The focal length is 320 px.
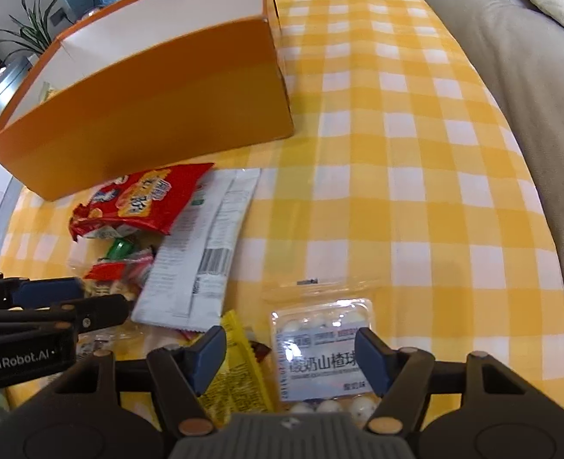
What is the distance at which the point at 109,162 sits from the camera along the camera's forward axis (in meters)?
0.265

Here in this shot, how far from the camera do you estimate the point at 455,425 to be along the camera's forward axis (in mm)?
49

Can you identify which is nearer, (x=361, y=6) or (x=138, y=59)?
(x=138, y=59)

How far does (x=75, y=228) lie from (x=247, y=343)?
16.5cm

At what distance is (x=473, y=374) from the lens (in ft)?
0.226

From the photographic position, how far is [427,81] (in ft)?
0.900

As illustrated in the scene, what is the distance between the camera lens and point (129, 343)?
8.22 inches

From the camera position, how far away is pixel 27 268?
0.267 m

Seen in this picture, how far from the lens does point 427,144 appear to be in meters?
0.238

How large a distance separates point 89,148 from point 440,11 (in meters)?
0.764

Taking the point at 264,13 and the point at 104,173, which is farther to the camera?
the point at 104,173

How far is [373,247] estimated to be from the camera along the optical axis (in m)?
0.207

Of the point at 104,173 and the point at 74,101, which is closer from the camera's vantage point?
the point at 74,101

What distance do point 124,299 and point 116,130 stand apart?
0.144 meters

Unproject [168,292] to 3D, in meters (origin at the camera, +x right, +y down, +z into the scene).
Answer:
(-0.073, 0.039, 0.196)

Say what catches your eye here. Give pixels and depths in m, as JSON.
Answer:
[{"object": "checked table", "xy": [404, 147], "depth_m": 0.240}]

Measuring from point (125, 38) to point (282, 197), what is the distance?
33.0cm

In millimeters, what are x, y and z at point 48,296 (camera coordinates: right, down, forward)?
(-154, 40, 168)
